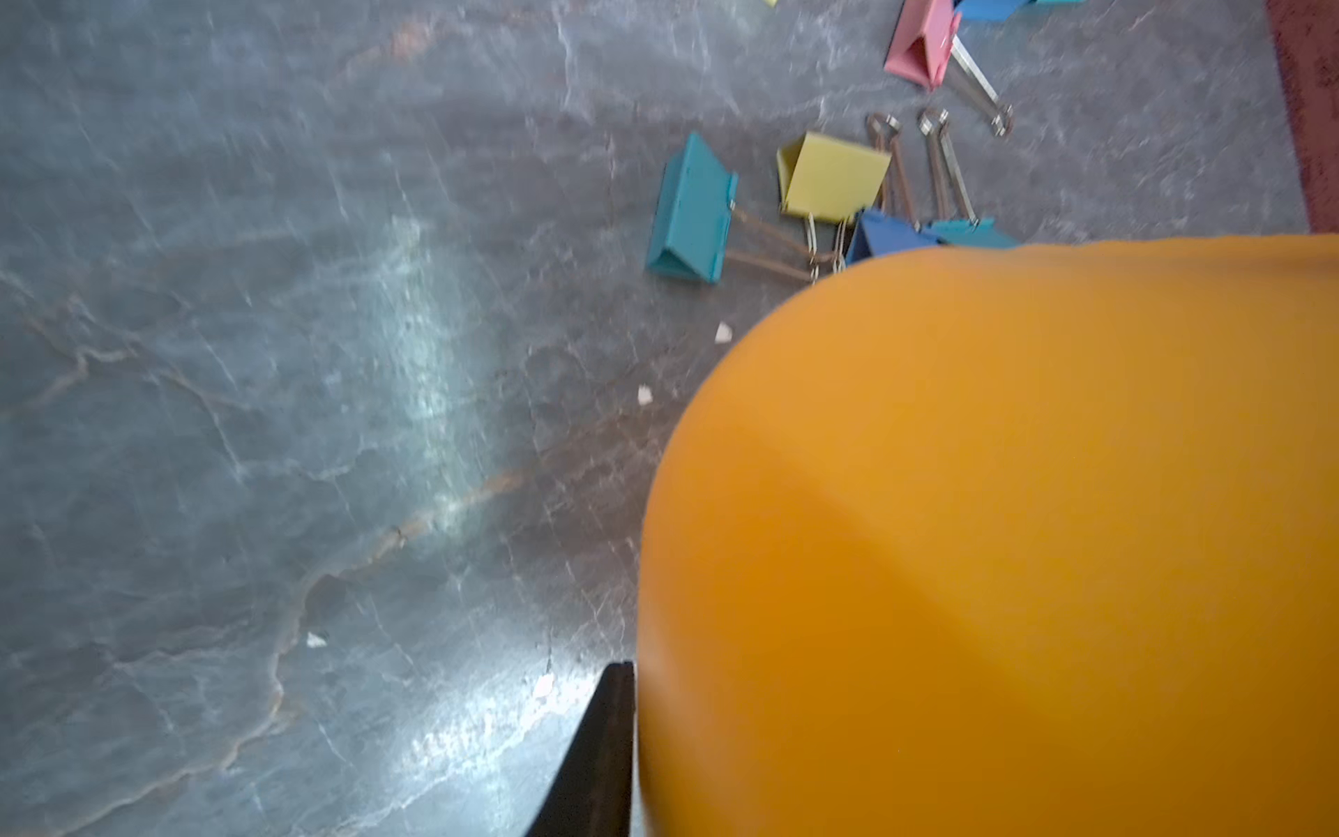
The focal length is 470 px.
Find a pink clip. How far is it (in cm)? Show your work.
Location: (927, 50)
Endpoints: (895, 31), (951, 48)
Apparent span = sqrt((951 - 895)**2 + (48 - 31)**2) = 59 px
Real span ~ 3.4 cm
Distance = focal length * real span / apparent span = 470 * 3.4 / 59 = 27.1 cm
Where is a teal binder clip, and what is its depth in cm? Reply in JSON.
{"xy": [969, 231], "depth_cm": 26.4}
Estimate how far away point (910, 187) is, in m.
0.26
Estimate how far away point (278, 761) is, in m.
0.15
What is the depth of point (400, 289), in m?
0.18
